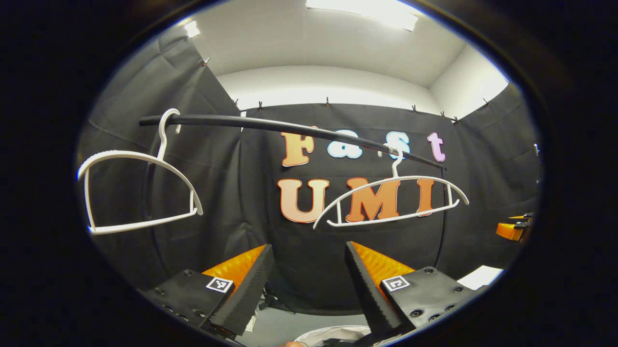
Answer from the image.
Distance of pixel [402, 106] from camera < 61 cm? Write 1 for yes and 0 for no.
0
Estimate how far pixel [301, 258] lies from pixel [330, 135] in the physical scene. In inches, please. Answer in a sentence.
The actual distance between pixel [330, 135] and pixel [301, 258] is close to 35.7 in.
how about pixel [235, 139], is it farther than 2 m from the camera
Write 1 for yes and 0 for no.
0
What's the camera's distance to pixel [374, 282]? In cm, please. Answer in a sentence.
Along the camera's viewing axis, pixel [374, 282] is 6.8 cm out.
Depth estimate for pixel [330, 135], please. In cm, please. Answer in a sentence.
Pixel [330, 135] appears at a camera distance of 26.0 cm.
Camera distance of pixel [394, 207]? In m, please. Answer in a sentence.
Pixel [394, 207] lies at roughly 0.808 m from the camera.
